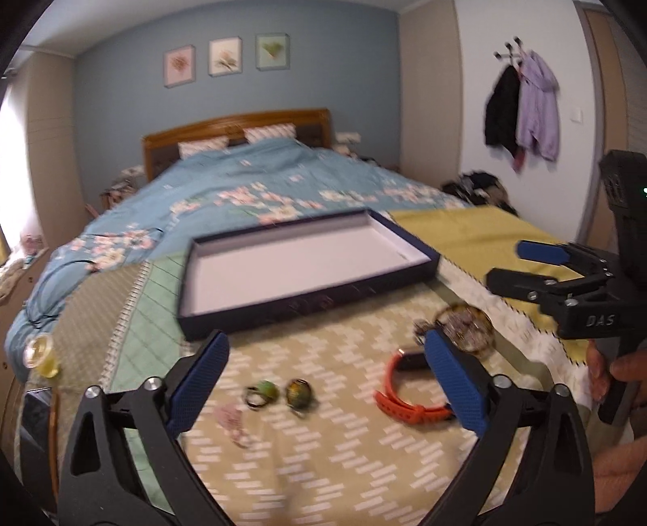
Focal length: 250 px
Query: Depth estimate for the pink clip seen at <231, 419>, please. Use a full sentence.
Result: From the viewpoint of this photo, the pink clip seen at <231, 419> is 5.6 inches away.
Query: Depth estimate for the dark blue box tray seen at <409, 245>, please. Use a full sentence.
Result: From the viewpoint of this photo, the dark blue box tray seen at <409, 245> is 13.8 inches away.
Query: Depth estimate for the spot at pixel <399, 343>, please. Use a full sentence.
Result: From the viewpoint of this photo, the spot at pixel <399, 343> is 8.1 inches away.
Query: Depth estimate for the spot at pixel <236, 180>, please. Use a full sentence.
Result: From the viewpoint of this photo, the spot at pixel <236, 180> is 39.1 inches away.
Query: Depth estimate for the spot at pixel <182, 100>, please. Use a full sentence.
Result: From the viewpoint of this photo, the spot at pixel <182, 100> is 65.4 inches away.
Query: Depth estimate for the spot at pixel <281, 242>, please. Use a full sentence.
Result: From the viewpoint of this photo, the spot at pixel <281, 242> is 14.9 inches away.
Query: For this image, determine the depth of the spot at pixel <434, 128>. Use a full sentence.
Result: The distance between the lens and the spot at pixel <434, 128> is 76.9 inches.
